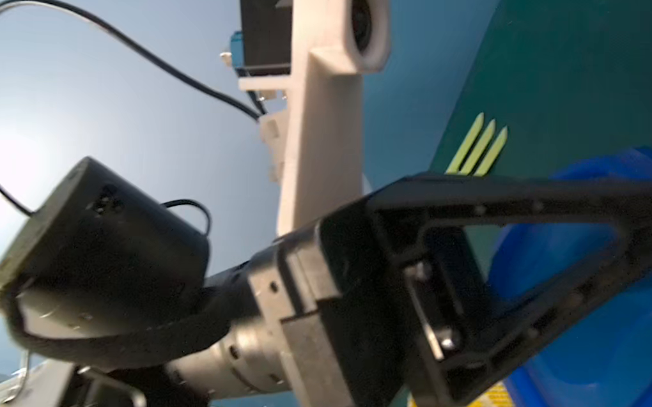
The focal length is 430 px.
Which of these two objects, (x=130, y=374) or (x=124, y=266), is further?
(x=130, y=374)

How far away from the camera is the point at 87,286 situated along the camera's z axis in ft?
0.500

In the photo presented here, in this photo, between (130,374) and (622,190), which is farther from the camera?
(130,374)

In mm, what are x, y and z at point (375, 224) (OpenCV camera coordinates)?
(15, 6, 131)

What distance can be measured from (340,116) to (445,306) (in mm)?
71

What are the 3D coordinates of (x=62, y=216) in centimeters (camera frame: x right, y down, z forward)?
(-9.1, 0.4, 14.9)

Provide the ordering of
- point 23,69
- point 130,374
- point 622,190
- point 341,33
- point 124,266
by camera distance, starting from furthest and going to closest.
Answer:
point 23,69 > point 130,374 > point 124,266 > point 341,33 > point 622,190

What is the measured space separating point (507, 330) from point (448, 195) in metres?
0.040

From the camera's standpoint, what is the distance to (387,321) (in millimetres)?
131

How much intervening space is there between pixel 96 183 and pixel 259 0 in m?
0.086

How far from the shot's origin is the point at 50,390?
9.56 inches

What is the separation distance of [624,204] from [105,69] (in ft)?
1.931

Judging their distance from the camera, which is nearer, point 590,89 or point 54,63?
point 590,89

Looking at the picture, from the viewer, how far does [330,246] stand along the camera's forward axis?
0.382 feet

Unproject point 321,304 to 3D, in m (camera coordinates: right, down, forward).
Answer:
(-0.001, 0.025, 0.116)

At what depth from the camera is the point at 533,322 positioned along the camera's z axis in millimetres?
121

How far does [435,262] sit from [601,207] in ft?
0.148

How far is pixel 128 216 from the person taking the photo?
16.0cm

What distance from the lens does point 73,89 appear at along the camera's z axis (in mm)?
555

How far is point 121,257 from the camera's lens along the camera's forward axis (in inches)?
6.18

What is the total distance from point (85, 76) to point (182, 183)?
175 millimetres

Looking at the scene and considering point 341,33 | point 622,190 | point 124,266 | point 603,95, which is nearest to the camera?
point 622,190

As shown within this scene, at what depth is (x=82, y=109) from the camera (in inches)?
22.29
